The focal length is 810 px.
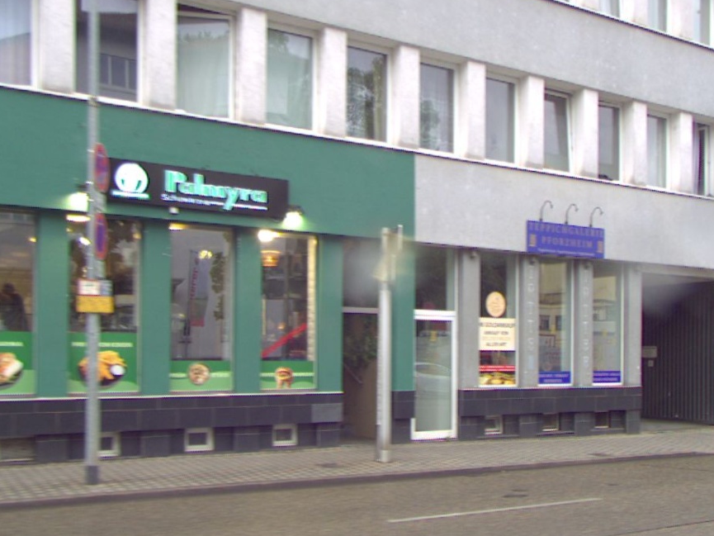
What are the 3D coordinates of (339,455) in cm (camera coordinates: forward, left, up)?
(1262, 28, -284)

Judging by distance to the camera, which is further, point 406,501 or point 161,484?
point 161,484

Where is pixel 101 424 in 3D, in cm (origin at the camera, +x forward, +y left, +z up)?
(1183, 381, -223)

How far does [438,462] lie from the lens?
1217 cm

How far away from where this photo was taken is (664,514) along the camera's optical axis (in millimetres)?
7913

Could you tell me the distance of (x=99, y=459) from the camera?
1133 centimetres

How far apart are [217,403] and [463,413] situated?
16.9 ft

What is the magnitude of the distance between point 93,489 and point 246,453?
10.5 ft

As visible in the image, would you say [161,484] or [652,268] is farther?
[652,268]

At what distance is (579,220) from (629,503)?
939 cm

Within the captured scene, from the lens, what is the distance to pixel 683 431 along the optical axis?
57.9ft

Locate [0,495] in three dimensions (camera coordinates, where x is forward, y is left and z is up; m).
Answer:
(8.86, 4.03, -2.46)

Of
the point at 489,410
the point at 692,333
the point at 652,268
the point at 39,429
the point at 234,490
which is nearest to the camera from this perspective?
the point at 234,490

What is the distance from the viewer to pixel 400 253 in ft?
48.9

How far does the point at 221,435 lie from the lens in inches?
513

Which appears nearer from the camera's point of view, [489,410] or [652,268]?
[489,410]

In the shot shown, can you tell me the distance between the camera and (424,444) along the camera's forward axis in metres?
13.9

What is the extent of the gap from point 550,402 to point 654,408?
6388mm

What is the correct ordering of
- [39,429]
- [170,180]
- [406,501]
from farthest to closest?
[170,180] → [39,429] → [406,501]

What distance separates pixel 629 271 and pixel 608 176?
6.68 feet

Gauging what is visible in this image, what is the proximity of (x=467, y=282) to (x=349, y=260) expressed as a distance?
2321 mm

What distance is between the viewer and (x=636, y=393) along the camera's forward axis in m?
22.2

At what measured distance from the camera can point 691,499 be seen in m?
9.03
